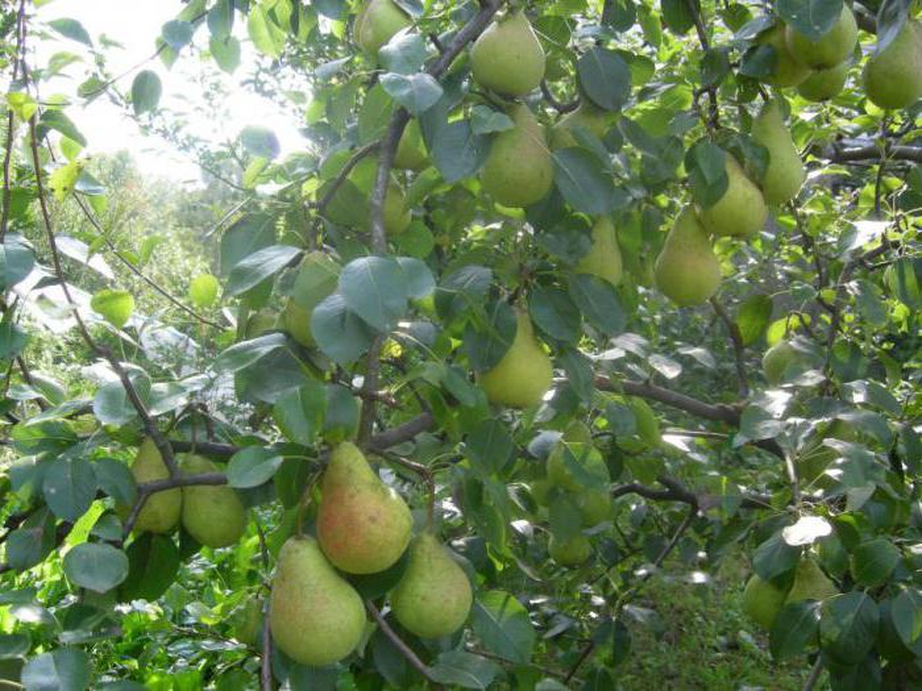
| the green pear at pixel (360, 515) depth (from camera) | 37.8 inches |
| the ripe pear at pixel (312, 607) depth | 37.7 inches |
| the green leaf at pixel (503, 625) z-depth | 43.9 inches |
